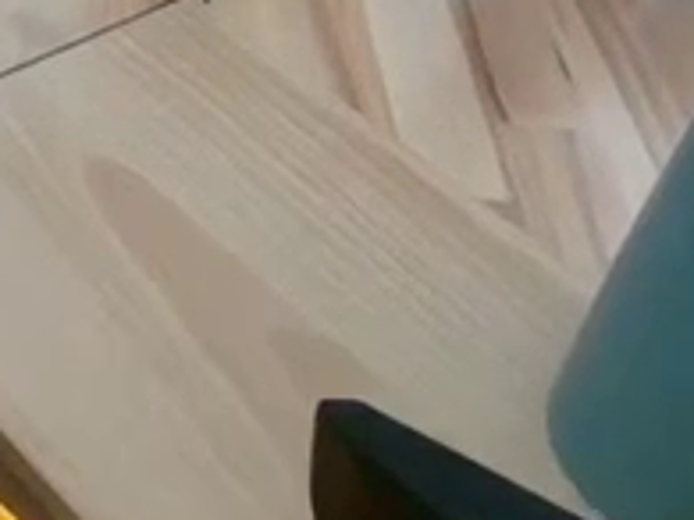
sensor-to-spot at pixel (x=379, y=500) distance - 9.3 cm
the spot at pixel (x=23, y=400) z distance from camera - 32.2 cm
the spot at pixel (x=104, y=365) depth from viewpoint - 33.9 cm
